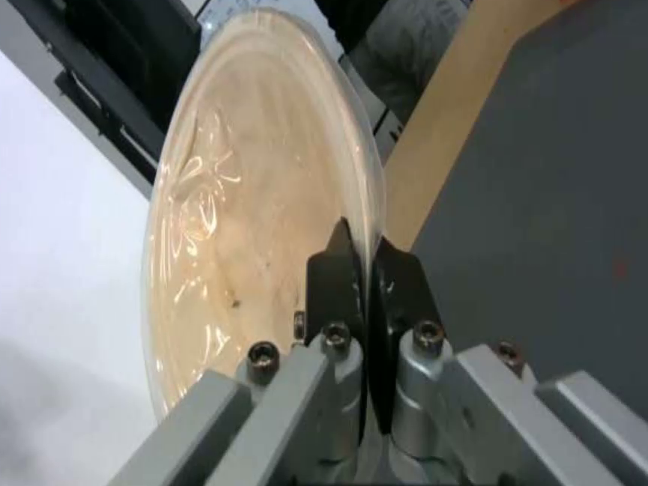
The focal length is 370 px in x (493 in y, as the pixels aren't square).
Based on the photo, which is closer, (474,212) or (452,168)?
(474,212)

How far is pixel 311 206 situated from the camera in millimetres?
178

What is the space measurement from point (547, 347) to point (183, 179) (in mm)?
273

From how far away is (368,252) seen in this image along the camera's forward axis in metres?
0.123

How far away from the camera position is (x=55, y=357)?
1.858ft

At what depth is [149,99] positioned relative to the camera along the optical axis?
753 mm

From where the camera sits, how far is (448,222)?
1.525 ft

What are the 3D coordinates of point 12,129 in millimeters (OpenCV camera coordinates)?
(-481, -132, 556)

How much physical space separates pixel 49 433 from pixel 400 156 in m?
0.700

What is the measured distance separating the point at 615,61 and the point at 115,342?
73.8 centimetres

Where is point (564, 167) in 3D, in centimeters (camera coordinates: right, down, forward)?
(23.6, -5.6, 35.5)

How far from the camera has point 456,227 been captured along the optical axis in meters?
0.445

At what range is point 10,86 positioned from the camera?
0.557m

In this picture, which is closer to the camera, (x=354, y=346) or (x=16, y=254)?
(x=354, y=346)

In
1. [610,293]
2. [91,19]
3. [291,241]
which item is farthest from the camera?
[91,19]

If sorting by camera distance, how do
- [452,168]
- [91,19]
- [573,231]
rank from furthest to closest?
[91,19] > [452,168] > [573,231]

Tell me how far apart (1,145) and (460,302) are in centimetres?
67.6

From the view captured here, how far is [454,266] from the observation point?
0.409m

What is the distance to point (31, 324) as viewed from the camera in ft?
1.829

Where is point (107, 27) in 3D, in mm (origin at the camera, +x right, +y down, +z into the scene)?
(-402, -301, 672)

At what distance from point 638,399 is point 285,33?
0.250 metres

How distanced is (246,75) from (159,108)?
2.178ft

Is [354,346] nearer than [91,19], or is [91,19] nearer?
[354,346]
